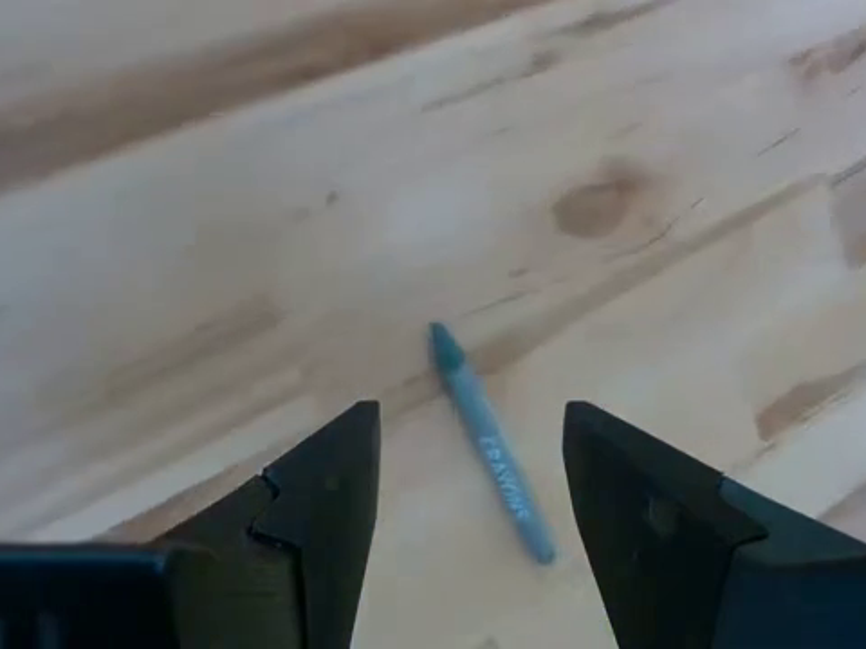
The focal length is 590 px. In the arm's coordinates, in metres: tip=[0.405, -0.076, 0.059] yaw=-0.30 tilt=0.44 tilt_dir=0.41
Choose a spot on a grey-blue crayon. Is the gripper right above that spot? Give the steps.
Grey-blue crayon: at (464, 386)
Spot straight below the gripper: (388, 379)
Offset right in the image ≈ 0.023 m
Offset up in the image ≈ -0.003 m
Image right, in the arm's axes = (cos(yaw), sin(yaw)) = (cos(-0.30), sin(-0.30)) = (0.955, -0.296)
Image up, in the arm's axes = (-sin(yaw), cos(yaw)) = (0.296, 0.955)
Move = offset right × image right + offset up × image up = 0.023 × (0.955, -0.296) + (-0.003) × (0.296, 0.955) = (0.021, -0.010) m
Target = tip + move = (0.405, -0.076) + (0.021, -0.010) = (0.426, -0.086) m
Length of the move = √(0.021² + (-0.010)²) = 0.023 m
Lined up (within 0.02 m)? 0.023 ≥ 0.02, so no
